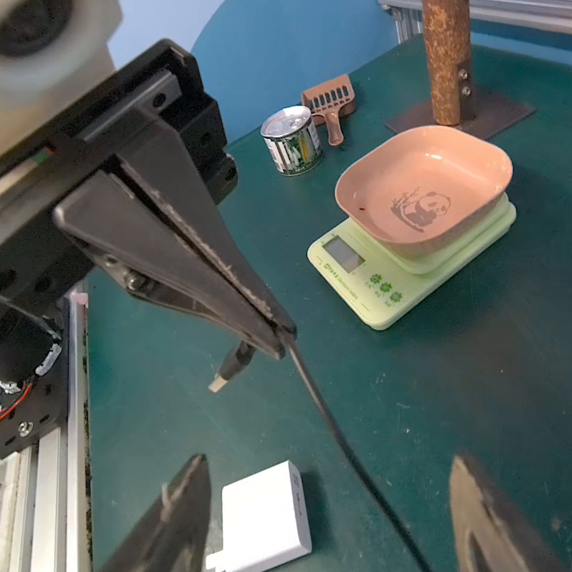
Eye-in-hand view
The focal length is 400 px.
The gripper is lined up with the white charger block located at (263, 500) once it moves 2 inches left and 7 inches down.
The remaining forward travel before the fingers are even with the white charger block located at (263, 500) is 5 inches.
